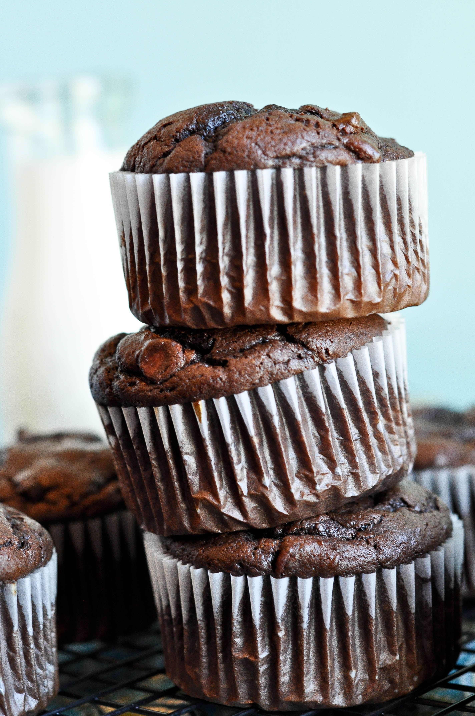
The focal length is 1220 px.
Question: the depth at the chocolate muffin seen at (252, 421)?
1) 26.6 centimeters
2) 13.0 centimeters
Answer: 1)

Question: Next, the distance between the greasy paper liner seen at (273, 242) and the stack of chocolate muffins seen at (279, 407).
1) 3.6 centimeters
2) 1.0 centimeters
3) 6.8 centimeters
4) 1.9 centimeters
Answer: 1)

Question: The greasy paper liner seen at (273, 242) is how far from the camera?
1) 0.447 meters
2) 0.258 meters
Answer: 2)

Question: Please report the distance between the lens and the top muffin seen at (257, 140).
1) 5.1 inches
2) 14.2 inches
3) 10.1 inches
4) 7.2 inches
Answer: 3)

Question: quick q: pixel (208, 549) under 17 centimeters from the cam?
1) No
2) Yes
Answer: 1)

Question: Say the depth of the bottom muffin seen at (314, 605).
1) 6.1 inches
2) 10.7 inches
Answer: 2)

